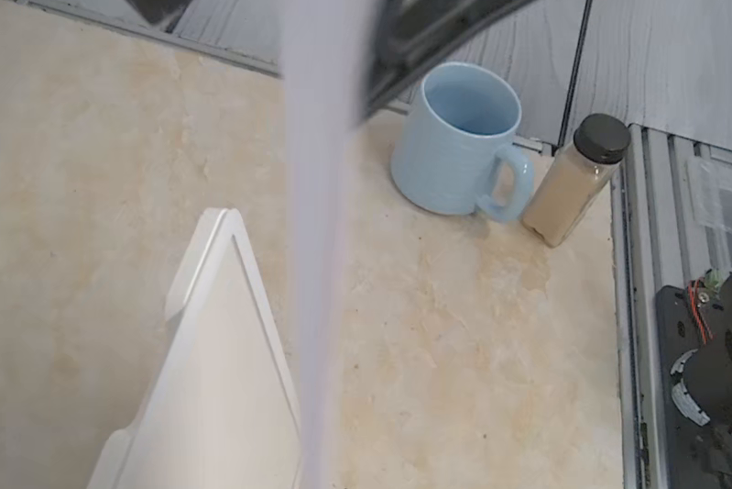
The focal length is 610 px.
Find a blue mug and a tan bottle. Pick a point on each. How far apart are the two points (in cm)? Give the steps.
Blue mug: pixel (464, 112), depth ≈ 55.2 cm
Tan bottle: pixel (581, 170), depth ≈ 50.4 cm
Gap in the image plane ≈ 10.2 cm
Depth gap = 55.2 - 50.4 = 4.8 cm
Total distance = √(gap in the image plane² + depth gap²) = √(10.2² + 4.8²) = 11.3 cm
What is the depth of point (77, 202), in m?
0.517
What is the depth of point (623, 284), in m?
0.553
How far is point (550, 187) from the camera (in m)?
0.531
